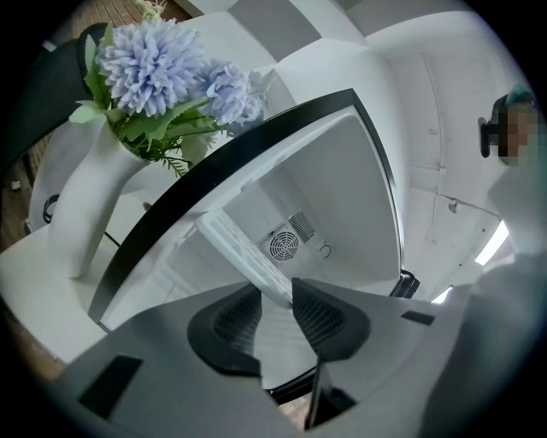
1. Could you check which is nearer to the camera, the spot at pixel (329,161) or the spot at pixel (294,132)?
The spot at pixel (294,132)
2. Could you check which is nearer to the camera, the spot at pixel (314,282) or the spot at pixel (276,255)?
The spot at pixel (314,282)
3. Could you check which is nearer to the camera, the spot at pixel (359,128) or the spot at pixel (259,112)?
The spot at pixel (259,112)
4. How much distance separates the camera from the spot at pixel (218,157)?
Roughly 8.0 centimetres
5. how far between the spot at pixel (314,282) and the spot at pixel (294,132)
Roughly 12.3 centimetres
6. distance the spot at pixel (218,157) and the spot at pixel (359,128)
Roughly 16.2 centimetres
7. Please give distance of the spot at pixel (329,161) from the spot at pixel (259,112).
Roughly 14.9 centimetres
